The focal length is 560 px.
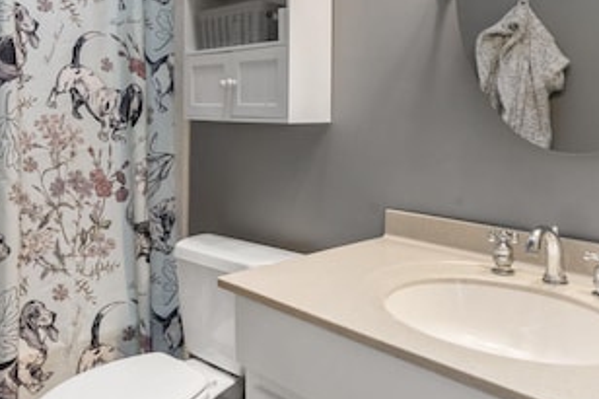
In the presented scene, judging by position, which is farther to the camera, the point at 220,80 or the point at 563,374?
the point at 220,80

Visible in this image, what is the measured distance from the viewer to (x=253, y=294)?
3.50 ft

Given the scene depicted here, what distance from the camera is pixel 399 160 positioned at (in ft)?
4.81

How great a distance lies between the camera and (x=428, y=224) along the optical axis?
1411 millimetres

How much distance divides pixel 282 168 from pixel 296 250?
255 millimetres

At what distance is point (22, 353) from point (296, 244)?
95cm

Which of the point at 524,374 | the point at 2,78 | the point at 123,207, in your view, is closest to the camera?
the point at 524,374

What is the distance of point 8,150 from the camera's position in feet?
5.58

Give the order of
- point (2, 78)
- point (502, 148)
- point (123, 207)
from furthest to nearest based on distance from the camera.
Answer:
point (123, 207), point (2, 78), point (502, 148)

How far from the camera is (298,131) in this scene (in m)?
1.71

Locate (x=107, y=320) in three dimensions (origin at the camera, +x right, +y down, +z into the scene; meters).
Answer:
(-0.69, 0.42, 2.07)

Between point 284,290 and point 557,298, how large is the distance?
503 millimetres

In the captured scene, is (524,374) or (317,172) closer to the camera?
(524,374)

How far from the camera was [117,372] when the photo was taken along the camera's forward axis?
1566mm

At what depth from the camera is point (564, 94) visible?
3.83 feet

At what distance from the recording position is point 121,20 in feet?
6.37

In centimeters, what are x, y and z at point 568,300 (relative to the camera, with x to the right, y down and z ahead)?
(49, 18, 108)

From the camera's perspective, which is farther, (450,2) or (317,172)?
(317,172)

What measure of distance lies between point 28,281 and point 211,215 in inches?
24.9

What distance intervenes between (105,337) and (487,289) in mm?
1427

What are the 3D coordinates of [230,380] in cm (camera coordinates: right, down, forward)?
(-20, 49, 165)

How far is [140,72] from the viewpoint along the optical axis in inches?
78.5

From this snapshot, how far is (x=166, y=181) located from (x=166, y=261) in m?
0.30
